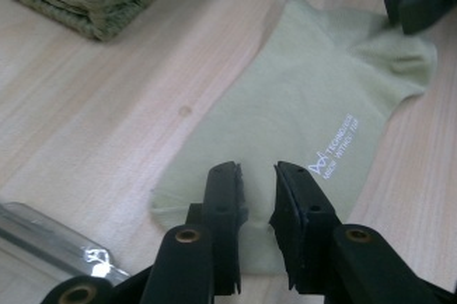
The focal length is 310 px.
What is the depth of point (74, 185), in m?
0.114
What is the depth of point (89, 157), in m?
0.120
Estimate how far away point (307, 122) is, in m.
0.145
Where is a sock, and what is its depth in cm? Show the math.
Position in the image: (295, 111)
Edge pixels: (226, 92), (365, 177)
Size in pixels = sqrt((365 - 226)**2 + (177 - 92)**2) = 163 px
Actual size ~ 7.6 cm
Distance = focal length * actual size / size in pixels = 310 * 7.6 / 163 = 14.5 cm
